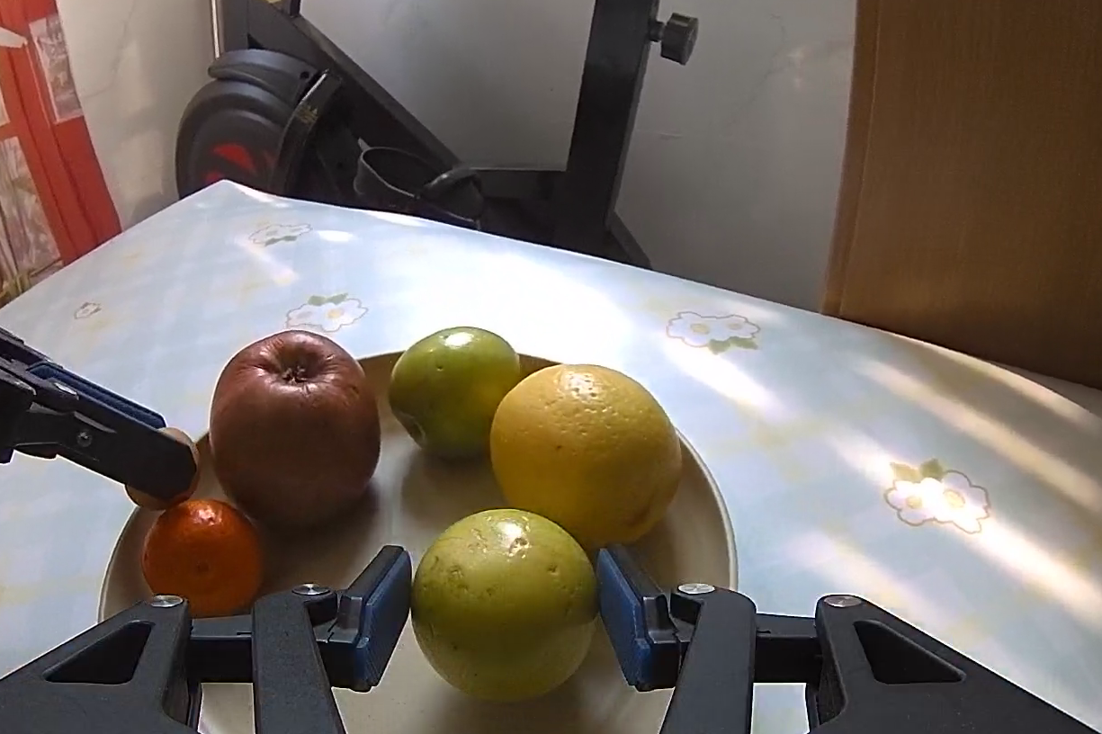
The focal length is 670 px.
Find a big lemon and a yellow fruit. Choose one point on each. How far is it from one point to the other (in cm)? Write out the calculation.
Big lemon: pixel (502, 595), depth ≈ 12.1 cm
Yellow fruit: pixel (582, 444), depth ≈ 18.5 cm
Difference in the image plane ≈ 3.2 cm
Depth difference = 18.5 - 12.1 = 6.4 cm
Total distance = √(difference in the image plane² + depth difference²) = √(3.2² + 6.4²) = 7.2 cm
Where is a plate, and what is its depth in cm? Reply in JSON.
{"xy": [417, 493], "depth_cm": 23.4}
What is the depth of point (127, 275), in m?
0.427
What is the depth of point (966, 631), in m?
0.167
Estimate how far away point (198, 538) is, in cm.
18.1
